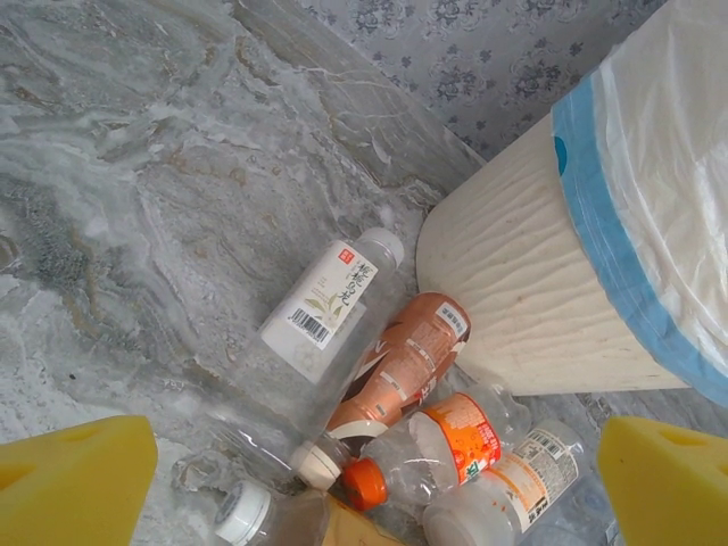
Input: Relative to the gripper in the camera image, which side does the white-labelled bottle @ 489,512 leave unoccupied, right or left?
Output: left
Input: From the point of view of a person staring straight into this camera, is the white-labelled bottle @ 489,512 toward their right or left?
Output: left
